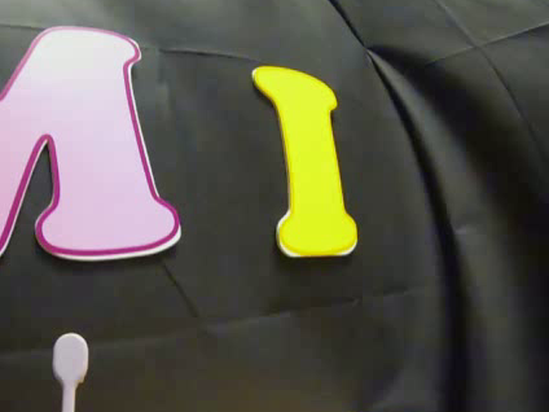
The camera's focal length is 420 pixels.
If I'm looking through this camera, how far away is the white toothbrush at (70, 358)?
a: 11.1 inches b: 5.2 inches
b
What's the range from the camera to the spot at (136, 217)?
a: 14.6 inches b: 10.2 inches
a
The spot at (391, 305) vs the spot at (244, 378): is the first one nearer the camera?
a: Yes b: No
b
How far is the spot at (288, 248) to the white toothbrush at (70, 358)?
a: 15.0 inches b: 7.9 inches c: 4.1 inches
a
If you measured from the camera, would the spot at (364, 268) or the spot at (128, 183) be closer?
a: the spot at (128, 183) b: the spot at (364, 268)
a
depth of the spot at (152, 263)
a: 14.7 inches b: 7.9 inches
a
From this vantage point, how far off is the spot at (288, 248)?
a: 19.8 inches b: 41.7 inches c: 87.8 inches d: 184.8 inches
a
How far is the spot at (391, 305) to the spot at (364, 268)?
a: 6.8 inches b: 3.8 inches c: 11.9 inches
b
